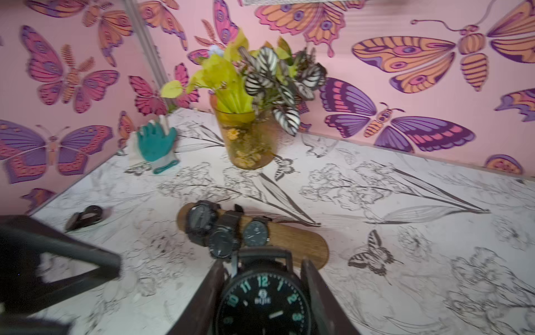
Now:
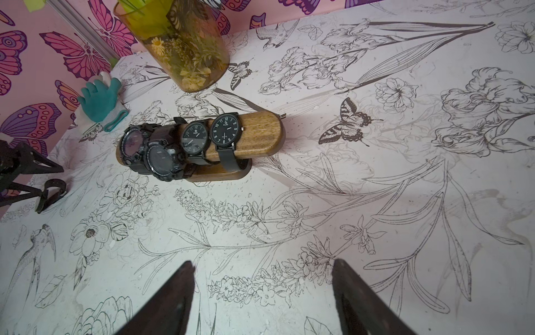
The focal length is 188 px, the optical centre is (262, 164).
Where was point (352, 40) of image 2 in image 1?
[380, 177]
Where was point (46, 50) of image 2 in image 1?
[127, 88]
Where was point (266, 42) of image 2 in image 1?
[309, 149]
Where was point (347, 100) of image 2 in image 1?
[374, 231]
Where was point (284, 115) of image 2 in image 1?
[319, 224]
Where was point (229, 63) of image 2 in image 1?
[276, 154]
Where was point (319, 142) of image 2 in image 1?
[348, 264]
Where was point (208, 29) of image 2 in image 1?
[272, 132]
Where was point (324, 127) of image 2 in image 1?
[353, 251]
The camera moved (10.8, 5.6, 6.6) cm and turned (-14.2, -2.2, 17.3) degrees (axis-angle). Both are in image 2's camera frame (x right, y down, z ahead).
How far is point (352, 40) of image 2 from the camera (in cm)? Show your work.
Same point in image 1: (380, 177)
Lens distortion: small, but non-square pixels can throw off triangulation
Depth ≈ 36.2 cm
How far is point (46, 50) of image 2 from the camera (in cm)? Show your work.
Same point in image 1: (127, 88)
Lens distortion: small, but non-square pixels can throw off triangulation
Depth ≈ 56.0 cm
